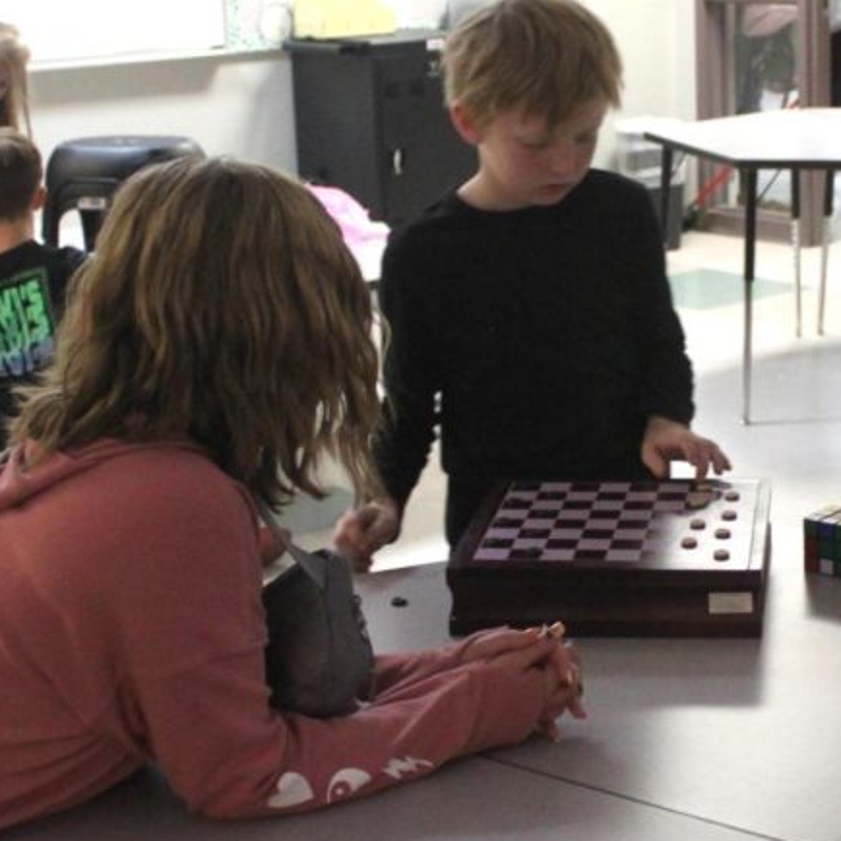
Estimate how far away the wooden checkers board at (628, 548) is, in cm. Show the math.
Opposite edges: (449, 560), (770, 560)
Physical span ≈ 29.1 cm
Apparent span = 770 − 449 = 321 px
Focal length ≈ 1920 px
Depth = focal length × physical span / apparent span = 1920 × 29.1 / 321 = 174.1 cm
